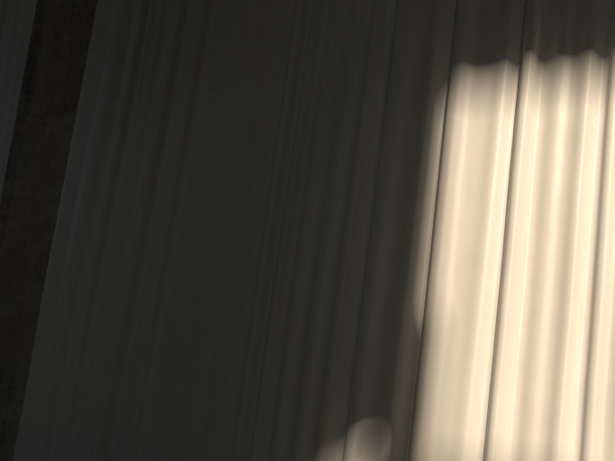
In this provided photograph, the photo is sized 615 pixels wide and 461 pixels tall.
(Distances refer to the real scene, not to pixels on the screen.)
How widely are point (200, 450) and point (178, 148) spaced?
2835 mm

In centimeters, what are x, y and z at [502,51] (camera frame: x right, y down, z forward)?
(152, -138, 631)

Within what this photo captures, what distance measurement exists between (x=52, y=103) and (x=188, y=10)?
1980 millimetres

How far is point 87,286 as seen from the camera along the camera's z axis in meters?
7.73

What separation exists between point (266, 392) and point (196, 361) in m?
0.80

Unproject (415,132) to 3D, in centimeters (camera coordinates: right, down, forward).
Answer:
(88, -78, 651)

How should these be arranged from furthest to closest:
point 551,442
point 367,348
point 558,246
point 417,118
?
point 417,118, point 367,348, point 558,246, point 551,442

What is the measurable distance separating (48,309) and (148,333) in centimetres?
138

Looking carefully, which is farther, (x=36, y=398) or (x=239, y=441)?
(x=36, y=398)

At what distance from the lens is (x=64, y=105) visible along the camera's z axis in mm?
8948

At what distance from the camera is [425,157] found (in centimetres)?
638

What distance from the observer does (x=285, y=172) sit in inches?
279

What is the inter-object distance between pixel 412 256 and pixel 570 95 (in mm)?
1661

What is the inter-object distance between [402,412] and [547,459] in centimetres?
116

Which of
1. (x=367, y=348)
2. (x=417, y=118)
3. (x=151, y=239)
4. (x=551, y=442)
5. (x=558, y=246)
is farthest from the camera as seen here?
(x=151, y=239)

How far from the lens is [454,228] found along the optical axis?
6.09 meters

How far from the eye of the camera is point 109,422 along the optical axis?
7236 mm

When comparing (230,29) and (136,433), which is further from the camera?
(230,29)

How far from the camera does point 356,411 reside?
6.01 metres

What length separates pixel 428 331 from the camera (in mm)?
5898

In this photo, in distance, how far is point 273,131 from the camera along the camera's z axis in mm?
7251

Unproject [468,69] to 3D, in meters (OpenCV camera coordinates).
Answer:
(1.28, -1.26, 6.42)

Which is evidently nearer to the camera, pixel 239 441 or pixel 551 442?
pixel 551 442
